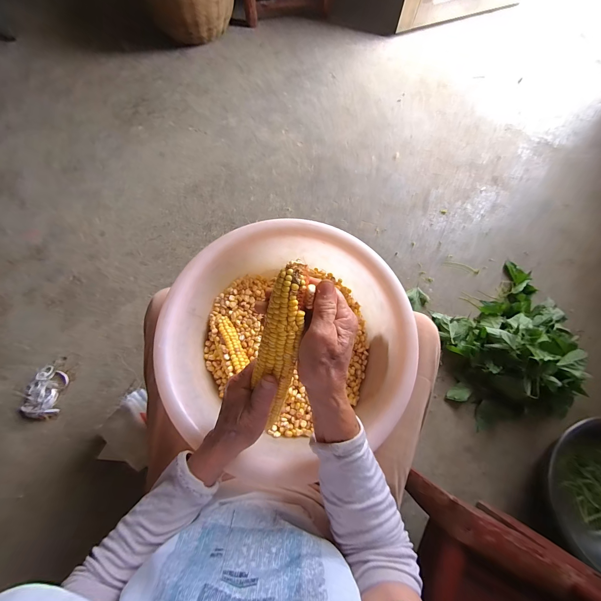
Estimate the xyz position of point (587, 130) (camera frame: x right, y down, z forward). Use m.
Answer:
(1.117, -0.661, 1.066)

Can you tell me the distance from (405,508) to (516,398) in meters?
0.40

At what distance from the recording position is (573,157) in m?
1.03

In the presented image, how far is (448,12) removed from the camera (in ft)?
3.91

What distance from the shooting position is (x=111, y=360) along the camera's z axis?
77.9 centimetres

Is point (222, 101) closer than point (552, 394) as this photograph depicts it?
No

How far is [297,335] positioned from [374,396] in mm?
220

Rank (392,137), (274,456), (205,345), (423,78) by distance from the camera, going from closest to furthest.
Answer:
(274,456) < (205,345) < (392,137) < (423,78)

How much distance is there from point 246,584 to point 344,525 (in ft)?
0.35

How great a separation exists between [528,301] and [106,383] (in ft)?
4.06

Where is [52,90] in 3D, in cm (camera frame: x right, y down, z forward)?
(-92.6, -78.7, 102.4)

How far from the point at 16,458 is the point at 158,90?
128.6cm

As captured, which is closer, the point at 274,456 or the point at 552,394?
the point at 274,456

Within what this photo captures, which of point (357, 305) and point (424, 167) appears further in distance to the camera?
point (424, 167)

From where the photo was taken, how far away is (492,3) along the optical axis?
119.4cm

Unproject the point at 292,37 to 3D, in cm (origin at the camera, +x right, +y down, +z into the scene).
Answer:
(-3.6, -113.7, 118.3)

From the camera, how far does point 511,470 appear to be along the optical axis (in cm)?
69.6

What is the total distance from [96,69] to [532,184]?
5.571 feet

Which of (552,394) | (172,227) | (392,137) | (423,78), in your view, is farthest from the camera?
(423,78)

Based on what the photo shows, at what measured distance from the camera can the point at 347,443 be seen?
10.69 inches

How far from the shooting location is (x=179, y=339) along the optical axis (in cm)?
41.2

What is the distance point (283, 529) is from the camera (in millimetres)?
303

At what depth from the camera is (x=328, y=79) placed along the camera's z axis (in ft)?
3.62
